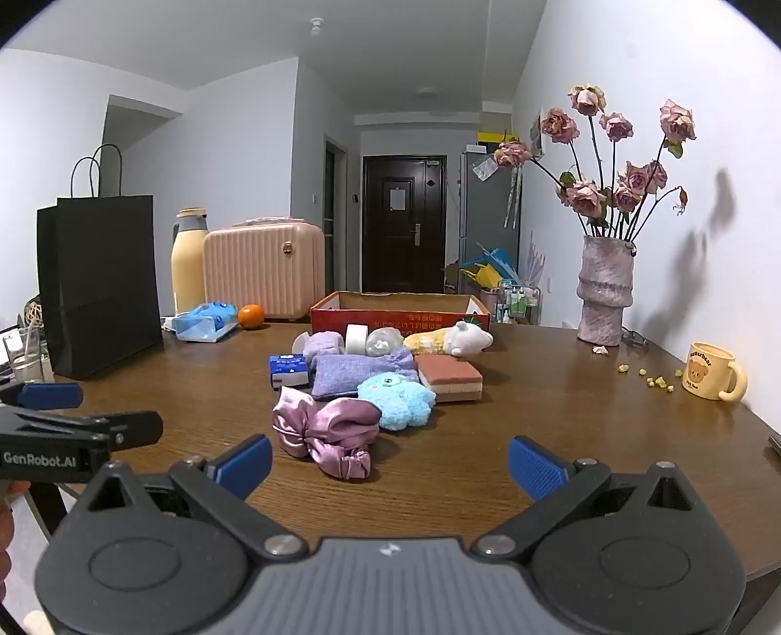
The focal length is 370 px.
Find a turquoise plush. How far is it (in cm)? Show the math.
Position in the image: (398, 398)
Opposite edges: (357, 387), (429, 417)
Span in pixels = √((429 - 357)² + (417 - 387)²) = 78 px
Actual span ≈ 8.9 cm
Distance = focal length · actual span / span in pixels = 370 · 8.9 / 78 = 42.2 cm
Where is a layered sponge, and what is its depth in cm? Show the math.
Position in the image: (452, 379)
Opposite edges: (420, 378), (482, 378)
Span in pixels = 482 - 420 = 62 px
Actual span ≈ 7.9 cm
Distance = focal length · actual span / span in pixels = 370 · 7.9 / 62 = 47.1 cm
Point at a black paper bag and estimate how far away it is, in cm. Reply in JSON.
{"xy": [100, 284], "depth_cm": 50.8}
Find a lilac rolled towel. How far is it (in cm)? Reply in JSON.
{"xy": [323, 345], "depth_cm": 54.3}
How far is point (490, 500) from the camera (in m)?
0.279
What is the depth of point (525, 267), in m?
2.776
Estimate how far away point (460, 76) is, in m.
2.928
